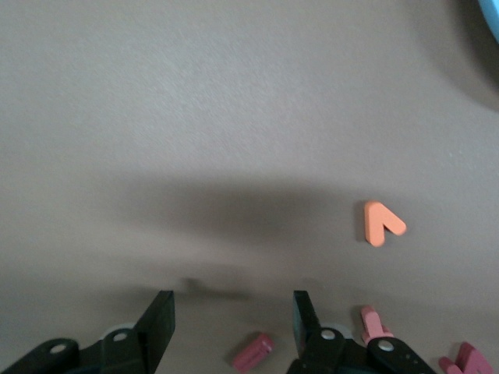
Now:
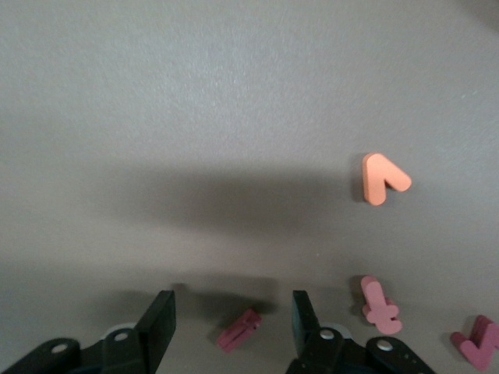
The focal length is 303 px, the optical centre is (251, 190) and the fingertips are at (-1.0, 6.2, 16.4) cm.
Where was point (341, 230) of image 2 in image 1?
[344, 264]
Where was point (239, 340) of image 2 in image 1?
[254, 362]
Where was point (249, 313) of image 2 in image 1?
[262, 338]
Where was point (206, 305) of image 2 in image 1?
[221, 327]
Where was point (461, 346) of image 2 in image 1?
[448, 370]
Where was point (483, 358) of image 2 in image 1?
out of view
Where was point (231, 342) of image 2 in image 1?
[247, 364]
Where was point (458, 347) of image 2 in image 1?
[446, 370]
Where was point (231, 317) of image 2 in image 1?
[246, 342]
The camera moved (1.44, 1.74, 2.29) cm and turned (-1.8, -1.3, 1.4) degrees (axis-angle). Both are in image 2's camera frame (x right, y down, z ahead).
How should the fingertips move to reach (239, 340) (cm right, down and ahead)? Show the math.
Match in image 1: (254, 362)
Lens distortion: small
With the camera's turn undone = (254, 362) rotated by (1.8, 1.3, -1.4) degrees = (265, 350)
Disparity in x = 265 - 239 = 26 px
Pixels from centre = 265 - 251 = 14 px
Depth = (focal length * move right - pixels from centre * move ahead) / disparity = (303 * 1.44 - 14 * 2.29) / 26 = (436.32 - 32.06) / 26 = 404.26 / 26 = 15.5 cm
Right of the camera = (x - centre x) * depth / focal length = (239 - 251) * 15.5 / 303 = -0.6 cm
Down from the camera = (y - centre y) * depth / focal length = (340 - 190) * 15.5 / 303 = 7.7 cm
From the fingertips = (right, down, depth) - fingertips = (-0.6, 7.7, 15.5) - (-1.0, 6.2, 16.4) = (0.4, 1.5, -0.9) cm
Is that point where the fingertips would close? maybe
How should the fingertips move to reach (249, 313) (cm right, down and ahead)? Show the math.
Match in image 1: (262, 338)
Lens distortion: small
With the camera's turn undone = (262, 338) rotated by (1.8, 1.3, -1.4) degrees = (272, 326)
Disparity in x = 272 - 249 = 23 px
Pixels from centre = 272 - 251 = 21 px
Depth = (focal length * move right - pixels from centre * move ahead) / disparity = (303 * 1.44 - 21 * 2.29) / 23 = (436.32 - 48.09) / 23 = 388.23 / 23 = 16.9 cm
Right of the camera = (x - centre x) * depth / focal length = (249 - 251) * 16.9 / 303 = -0.1 cm
Down from the camera = (y - centre y) * depth / focal length = (313 - 190) * 16.9 / 303 = 6.9 cm
From the fingertips = (right, down, depth) - fingertips = (-0.1, 6.9, 16.9) - (-1.0, 6.2, 16.4) = (0.9, 0.7, 0.5) cm
Is that point where the fingertips would close? yes
